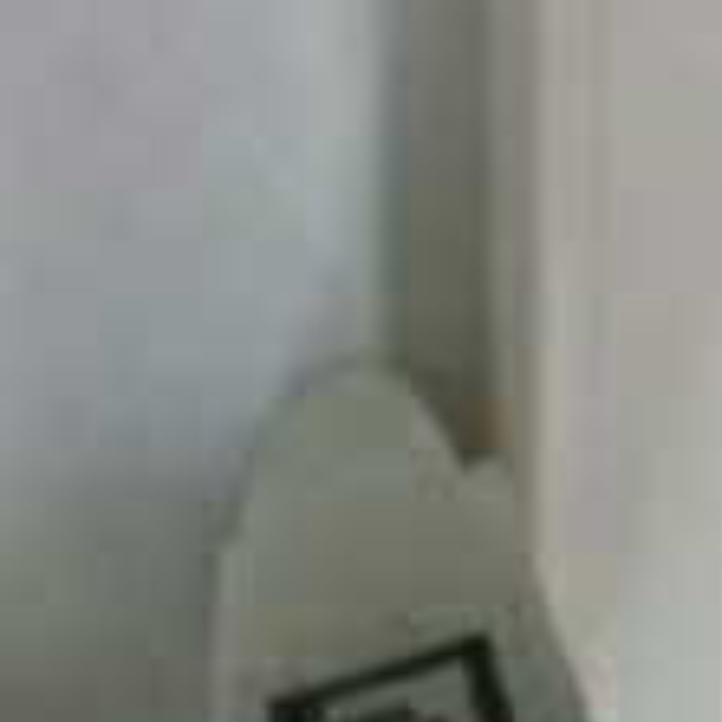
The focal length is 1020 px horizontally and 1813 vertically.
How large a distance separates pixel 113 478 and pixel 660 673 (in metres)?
0.074

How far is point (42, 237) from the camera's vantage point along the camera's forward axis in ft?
0.451

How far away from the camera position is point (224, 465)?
0.144 meters

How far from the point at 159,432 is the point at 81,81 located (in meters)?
0.029

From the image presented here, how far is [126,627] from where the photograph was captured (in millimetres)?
146

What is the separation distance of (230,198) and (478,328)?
0.118 ft

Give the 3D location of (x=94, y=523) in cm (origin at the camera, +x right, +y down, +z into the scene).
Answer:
(-3.8, 1.3, 14.3)

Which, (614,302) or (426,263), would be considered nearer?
(614,302)

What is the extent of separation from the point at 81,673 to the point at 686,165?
9.0 centimetres

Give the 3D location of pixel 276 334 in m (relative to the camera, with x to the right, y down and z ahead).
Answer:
(-0.012, -0.002, 0.143)

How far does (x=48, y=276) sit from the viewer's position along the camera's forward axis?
0.454ft

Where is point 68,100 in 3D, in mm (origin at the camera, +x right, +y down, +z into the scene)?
(-39, -19, 136)

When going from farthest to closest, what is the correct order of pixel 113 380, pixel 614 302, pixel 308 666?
pixel 113 380, pixel 614 302, pixel 308 666

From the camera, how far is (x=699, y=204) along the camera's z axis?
118 millimetres

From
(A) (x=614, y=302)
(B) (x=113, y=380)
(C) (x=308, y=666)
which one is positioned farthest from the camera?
(B) (x=113, y=380)

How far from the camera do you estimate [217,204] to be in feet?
0.458

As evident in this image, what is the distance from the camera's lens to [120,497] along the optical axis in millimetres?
143

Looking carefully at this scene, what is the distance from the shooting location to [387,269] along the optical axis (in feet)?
0.470

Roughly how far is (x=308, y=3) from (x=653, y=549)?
5.9 cm

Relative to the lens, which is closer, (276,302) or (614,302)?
(614,302)

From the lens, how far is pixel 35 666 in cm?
14.5

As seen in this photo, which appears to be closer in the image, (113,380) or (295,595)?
(295,595)

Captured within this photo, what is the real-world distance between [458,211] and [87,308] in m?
0.051
